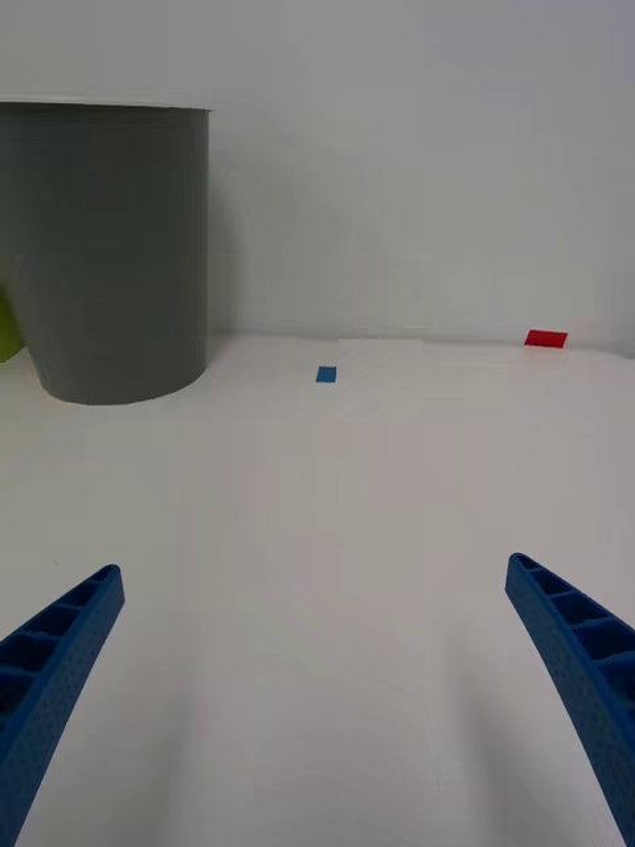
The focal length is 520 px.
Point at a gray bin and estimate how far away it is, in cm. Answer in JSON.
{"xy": [114, 252], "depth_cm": 38.5}
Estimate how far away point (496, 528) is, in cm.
31.8
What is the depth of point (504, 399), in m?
0.47
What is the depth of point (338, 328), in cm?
59.8
